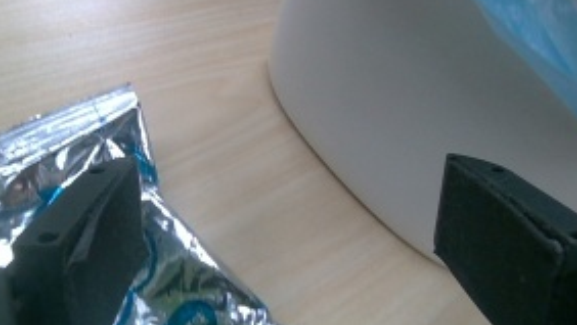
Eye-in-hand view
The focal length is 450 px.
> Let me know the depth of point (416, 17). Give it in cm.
Looks like 14.6 cm.
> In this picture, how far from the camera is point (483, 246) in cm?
8.7 cm from the camera.
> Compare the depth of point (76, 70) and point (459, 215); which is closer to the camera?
Point (459, 215) is nearer.
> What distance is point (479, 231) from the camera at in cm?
8.9 cm or so.
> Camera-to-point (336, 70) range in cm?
Approximately 18.6 cm.
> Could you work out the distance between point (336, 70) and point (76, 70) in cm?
About 12.6 cm apart.
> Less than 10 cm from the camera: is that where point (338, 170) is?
no
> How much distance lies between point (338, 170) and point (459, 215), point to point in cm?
Around 11.8 cm.
